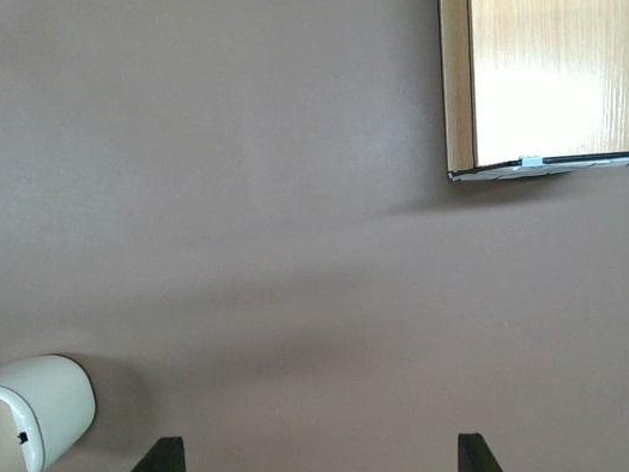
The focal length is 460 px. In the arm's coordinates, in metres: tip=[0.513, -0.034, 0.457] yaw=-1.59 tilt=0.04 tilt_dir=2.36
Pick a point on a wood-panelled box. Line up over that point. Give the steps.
Wood-panelled box: at (569, 77)
Spot straight below the gripper: (360, 257)
Offset right in the picture ≈ 0.200 m
Offset up in the picture ≈ 0.185 m
Picture right, in the arm's axes = (cos(yaw), sin(yaw)) = (cos(-1.59), sin(-1.59)) = (-0.019, -1.000)
Picture up, in the arm's axes = (-sin(yaw), cos(yaw)) = (1.000, -0.019)
Move = offset right × picture right + offset up × picture up = 0.200 × (-0.019, -1.000) + 0.185 × (1.000, -0.019) = (0.181, -0.204) m
New position = tip + move = (0.513, -0.034) + (0.181, -0.204) = (0.694, -0.238) m
Length of the move = √(0.181² + (-0.204)²) = 0.273 m
Lined up before the move (within 0.02 m)? 0.273 ≥ 0.02, so no
